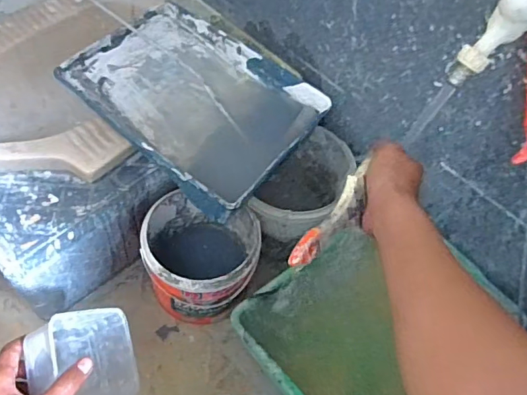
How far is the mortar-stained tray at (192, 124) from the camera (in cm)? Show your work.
Edges: (115, 31), (271, 175)
Physical size ≈ 34.4 cm
Size in the image = √((271 - 115)² + (175 - 31)²) = 212 px
Focal length ≈ 480 px
Depth = focal length · physical size / size in the image = 480 · 34.4 / 212 = 77.9 cm
